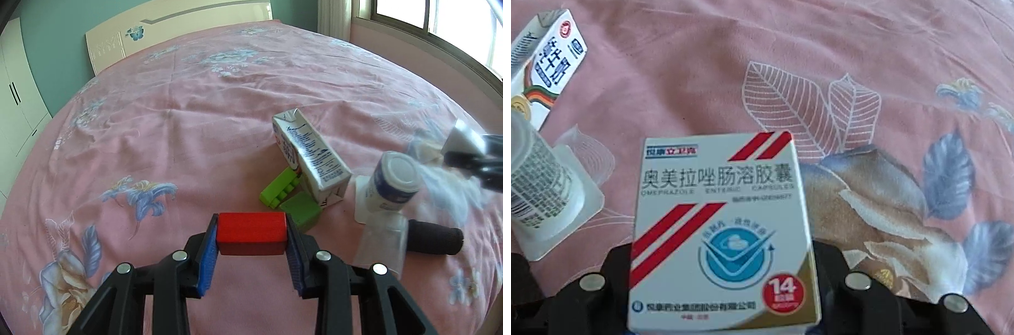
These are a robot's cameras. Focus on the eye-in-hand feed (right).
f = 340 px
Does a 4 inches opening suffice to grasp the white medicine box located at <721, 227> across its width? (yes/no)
yes
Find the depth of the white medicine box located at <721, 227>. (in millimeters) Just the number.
79
